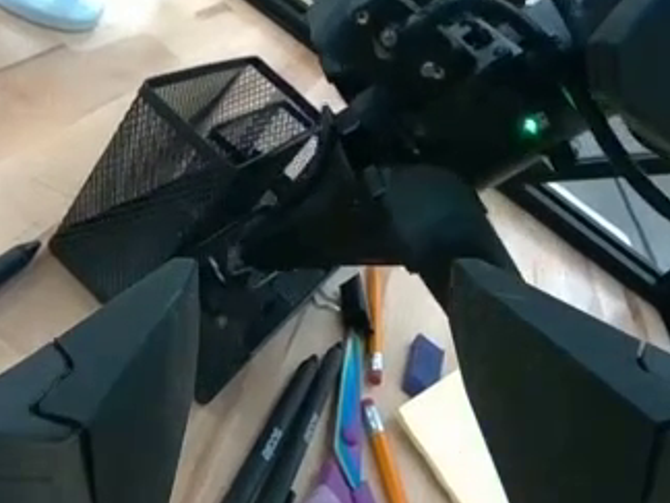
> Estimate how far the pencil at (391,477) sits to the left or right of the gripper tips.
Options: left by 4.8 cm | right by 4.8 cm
right by 4.8 cm
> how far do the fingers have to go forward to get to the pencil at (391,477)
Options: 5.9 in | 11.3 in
5.9 in
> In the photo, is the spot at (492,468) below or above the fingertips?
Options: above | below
below
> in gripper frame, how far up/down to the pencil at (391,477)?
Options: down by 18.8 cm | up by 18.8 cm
down by 18.8 cm
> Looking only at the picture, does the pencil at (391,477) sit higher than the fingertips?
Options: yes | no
no
